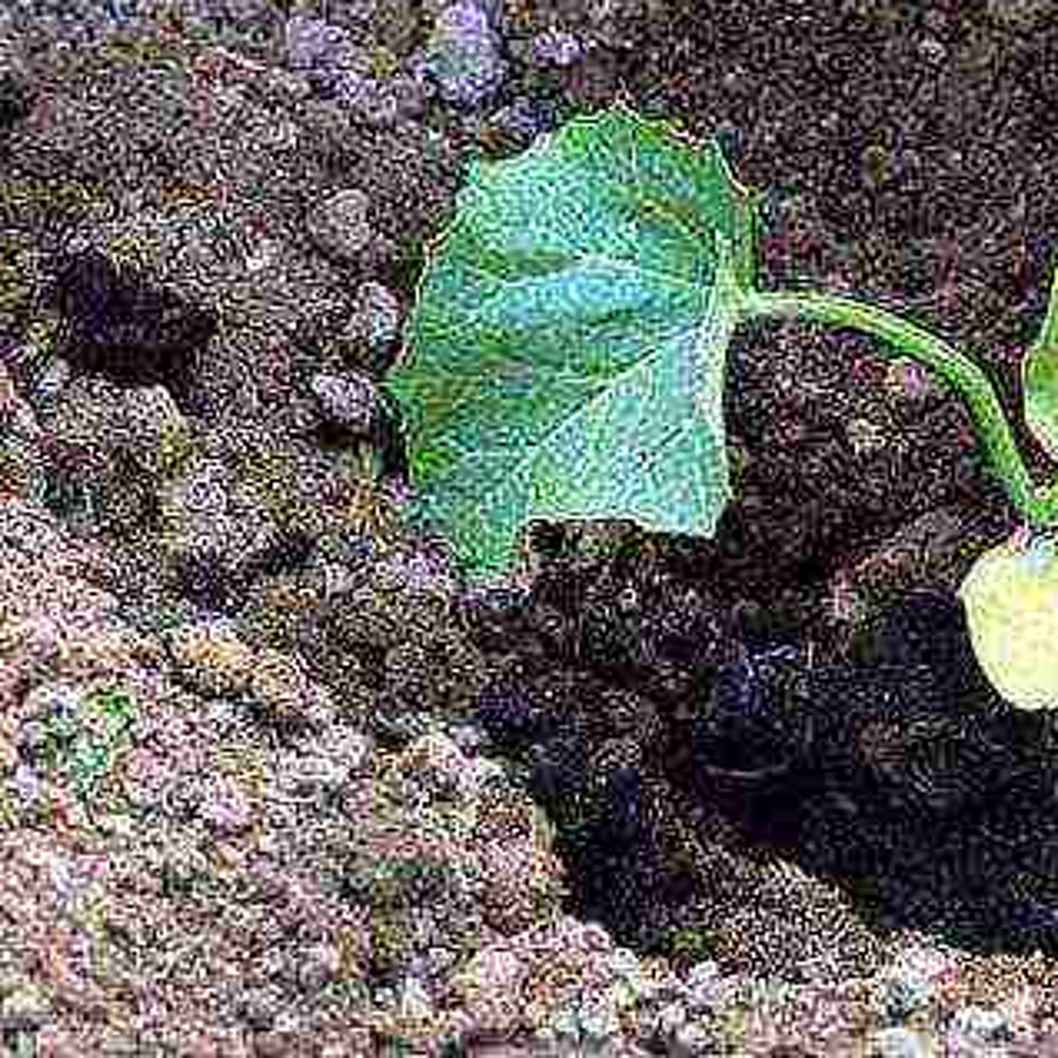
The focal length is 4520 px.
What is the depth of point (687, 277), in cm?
92.7
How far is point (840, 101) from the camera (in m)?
1.135
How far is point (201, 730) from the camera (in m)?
0.906
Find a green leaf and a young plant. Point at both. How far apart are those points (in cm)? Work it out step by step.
Green leaf: at (577, 337), depth ≈ 92.0 cm
Young plant: at (670, 287), depth ≈ 92.4 cm
Gap in the image plane ≈ 2.1 cm
Depth gap = 92.4 - 92.0 = 0.4 cm
Distance = √(gap in the image plane² + depth gap²) = √(2.1² + 0.4²) = 2.1 cm
